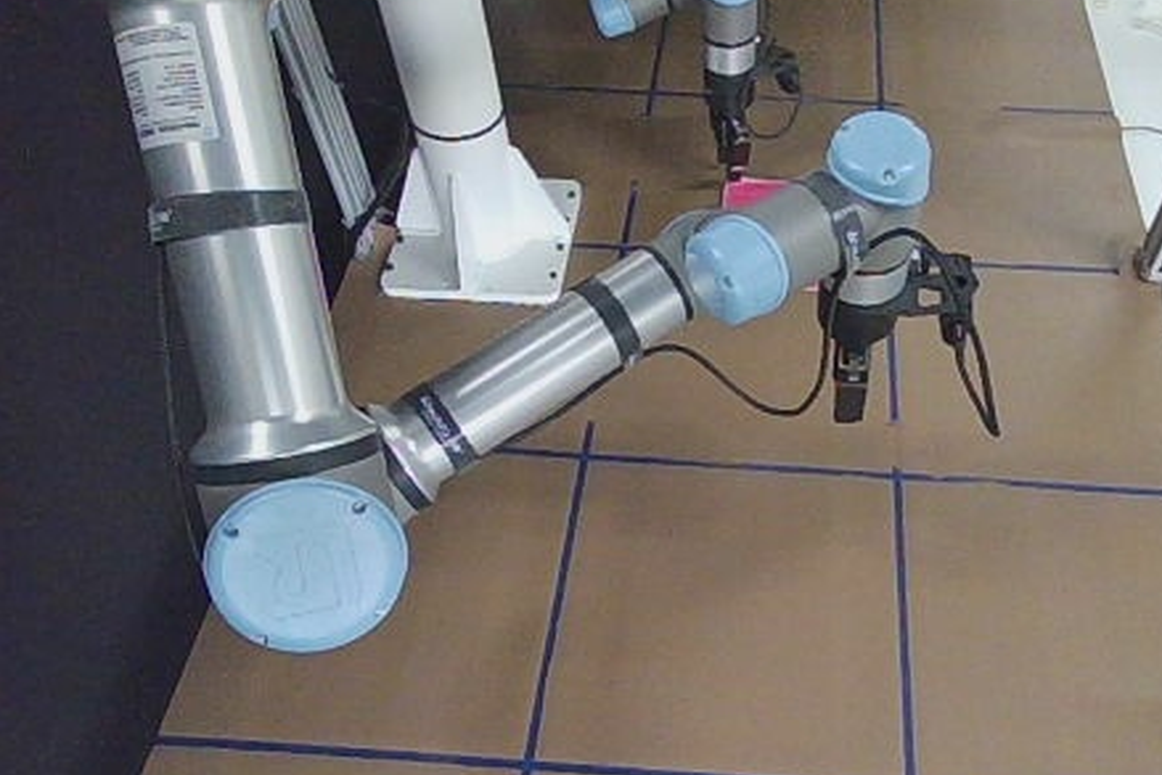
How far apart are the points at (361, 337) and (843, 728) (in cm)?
85.3
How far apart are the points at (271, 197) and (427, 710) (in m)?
0.633
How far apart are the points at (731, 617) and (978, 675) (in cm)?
28.1
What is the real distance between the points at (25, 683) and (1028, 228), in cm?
141.8
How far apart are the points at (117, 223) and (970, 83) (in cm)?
136.5
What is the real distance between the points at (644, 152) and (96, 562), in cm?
101.8
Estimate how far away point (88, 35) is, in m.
0.938
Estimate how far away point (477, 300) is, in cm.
140.6
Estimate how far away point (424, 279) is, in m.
1.416
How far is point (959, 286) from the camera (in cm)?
84.8
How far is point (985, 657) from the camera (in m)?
1.094
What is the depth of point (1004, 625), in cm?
111.7
